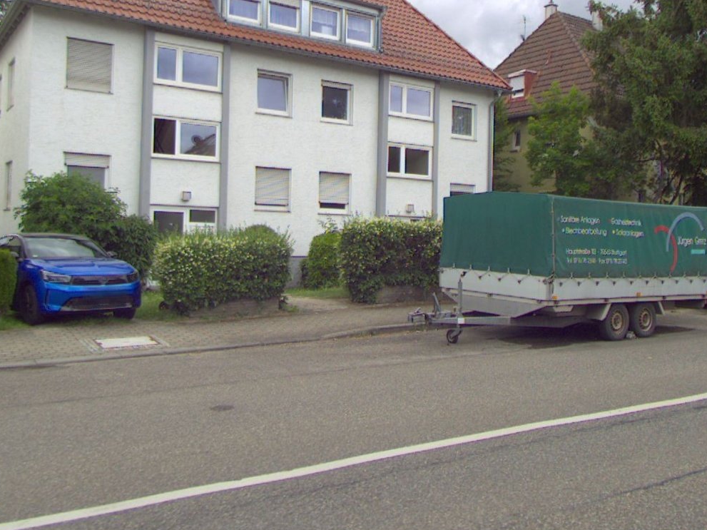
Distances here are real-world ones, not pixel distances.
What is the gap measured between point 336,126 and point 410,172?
314cm

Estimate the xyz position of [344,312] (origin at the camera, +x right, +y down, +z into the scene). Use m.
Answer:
(-0.17, 0.78, 12.26)

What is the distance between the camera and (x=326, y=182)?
21833 mm

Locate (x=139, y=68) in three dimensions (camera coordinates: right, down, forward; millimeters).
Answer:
(-5690, -5021, 18041)

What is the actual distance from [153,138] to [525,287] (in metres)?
15.9

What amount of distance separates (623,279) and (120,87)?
1321 centimetres

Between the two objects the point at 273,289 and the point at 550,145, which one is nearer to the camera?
the point at 273,289

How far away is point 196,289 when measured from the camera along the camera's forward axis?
11282mm

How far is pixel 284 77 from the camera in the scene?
2076 cm

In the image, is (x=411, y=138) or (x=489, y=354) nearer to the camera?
(x=489, y=354)

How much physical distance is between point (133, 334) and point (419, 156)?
1589 cm

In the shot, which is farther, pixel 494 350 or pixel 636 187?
pixel 636 187

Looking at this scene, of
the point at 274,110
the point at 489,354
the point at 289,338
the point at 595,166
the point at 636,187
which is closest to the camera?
the point at 489,354

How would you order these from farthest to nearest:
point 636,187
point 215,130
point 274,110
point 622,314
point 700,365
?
point 636,187 > point 274,110 > point 215,130 > point 622,314 > point 700,365

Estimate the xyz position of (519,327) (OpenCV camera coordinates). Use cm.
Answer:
(269, 96, 1177)

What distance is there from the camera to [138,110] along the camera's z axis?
18.0 meters

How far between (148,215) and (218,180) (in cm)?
217

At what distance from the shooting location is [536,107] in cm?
2956

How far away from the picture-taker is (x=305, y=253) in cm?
1963

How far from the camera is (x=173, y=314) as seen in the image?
11.5m

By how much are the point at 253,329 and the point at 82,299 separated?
8.47ft

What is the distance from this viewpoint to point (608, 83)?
27.8 metres

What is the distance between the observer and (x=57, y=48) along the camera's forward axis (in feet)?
55.4
